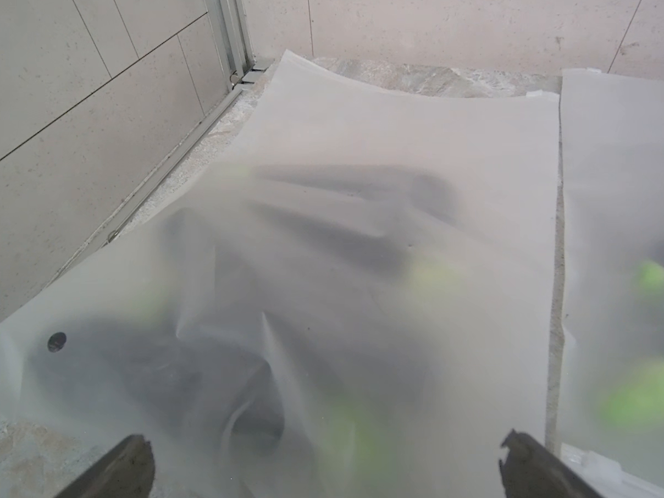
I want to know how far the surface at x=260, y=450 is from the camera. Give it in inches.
~6.1 in
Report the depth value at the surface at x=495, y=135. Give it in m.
~0.270 m
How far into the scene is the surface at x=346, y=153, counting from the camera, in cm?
~27.5 cm
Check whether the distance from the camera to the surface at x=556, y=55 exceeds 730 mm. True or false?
False
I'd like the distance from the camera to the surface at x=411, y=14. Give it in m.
~0.393 m
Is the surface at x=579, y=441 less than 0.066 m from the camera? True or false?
False
